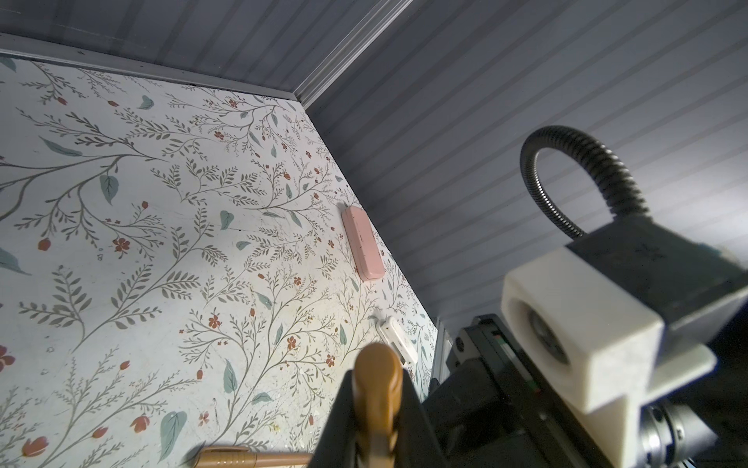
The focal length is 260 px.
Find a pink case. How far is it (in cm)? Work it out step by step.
Position in the image: (357, 223)
Endpoints: (351, 206), (374, 279)
Size in the image = sqrt((374 - 351)^2 + (279 - 206)^2) = 77 px
Real size: about 16.3 cm
Depth = focal length * real size / size in the image = 260 * 16.3 / 77 = 55.0 cm
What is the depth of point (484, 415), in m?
0.108
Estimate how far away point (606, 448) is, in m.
0.086
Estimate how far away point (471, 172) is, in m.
0.655
